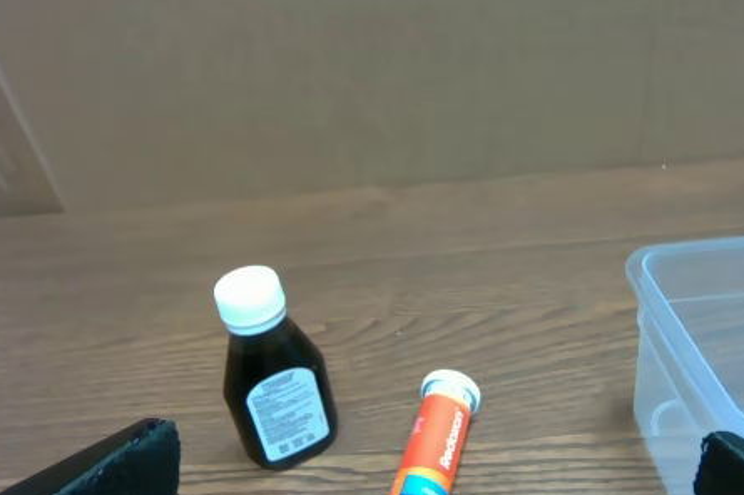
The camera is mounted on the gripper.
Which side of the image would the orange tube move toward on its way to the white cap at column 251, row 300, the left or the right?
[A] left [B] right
[A]
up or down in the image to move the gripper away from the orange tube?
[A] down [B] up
[B]
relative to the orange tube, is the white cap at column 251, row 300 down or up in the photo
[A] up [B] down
[A]
